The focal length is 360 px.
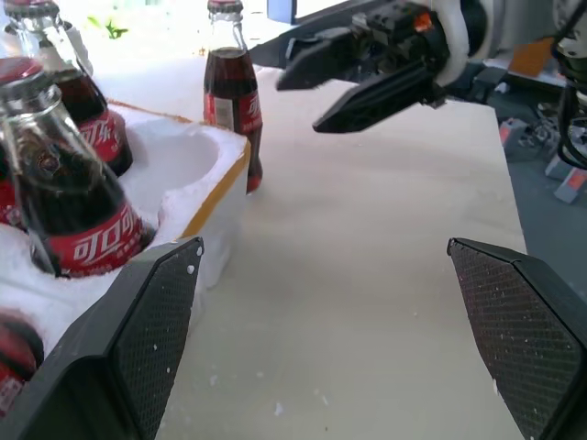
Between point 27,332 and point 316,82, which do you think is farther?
point 316,82

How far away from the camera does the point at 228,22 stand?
0.283 metres

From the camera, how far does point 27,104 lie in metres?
0.145

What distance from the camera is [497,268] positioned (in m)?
0.080

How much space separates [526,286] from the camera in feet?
0.226

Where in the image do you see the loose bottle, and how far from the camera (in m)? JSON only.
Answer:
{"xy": [228, 93], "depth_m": 0.309}

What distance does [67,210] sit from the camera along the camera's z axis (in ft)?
0.559

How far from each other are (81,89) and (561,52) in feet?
1.086

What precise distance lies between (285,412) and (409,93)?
0.711 feet

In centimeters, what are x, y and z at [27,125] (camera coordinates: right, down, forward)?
(-11.1, -4.0, 15.0)

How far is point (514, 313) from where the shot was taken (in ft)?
0.240

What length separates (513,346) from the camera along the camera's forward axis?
0.073m

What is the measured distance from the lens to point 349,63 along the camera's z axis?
0.283m

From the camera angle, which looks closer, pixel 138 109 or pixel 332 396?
pixel 332 396

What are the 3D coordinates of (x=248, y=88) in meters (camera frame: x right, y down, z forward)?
(-0.038, -0.116, 0.314)

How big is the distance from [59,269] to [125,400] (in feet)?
0.501

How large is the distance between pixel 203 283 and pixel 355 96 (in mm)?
166

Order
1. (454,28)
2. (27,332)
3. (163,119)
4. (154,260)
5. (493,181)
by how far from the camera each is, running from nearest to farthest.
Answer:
(154,260) → (27,332) → (454,28) → (163,119) → (493,181)
